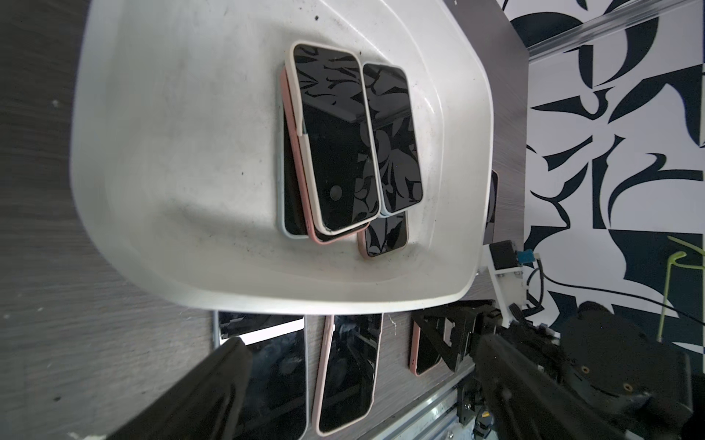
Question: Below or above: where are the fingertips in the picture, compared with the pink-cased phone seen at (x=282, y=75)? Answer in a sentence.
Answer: The fingertips appear below the pink-cased phone seen at (x=282, y=75) in the picture.

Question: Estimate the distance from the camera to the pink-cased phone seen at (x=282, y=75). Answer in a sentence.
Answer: From the viewpoint of this photo, the pink-cased phone seen at (x=282, y=75) is 211 mm away.

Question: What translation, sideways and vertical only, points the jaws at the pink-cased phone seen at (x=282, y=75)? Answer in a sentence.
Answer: In the wrist camera view, aligning the jaws with the pink-cased phone seen at (x=282, y=75) takes a move of 63 mm left and 92 mm up.

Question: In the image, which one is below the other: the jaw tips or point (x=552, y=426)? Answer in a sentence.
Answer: Point (x=552, y=426) appears below the jaw tips in the image.

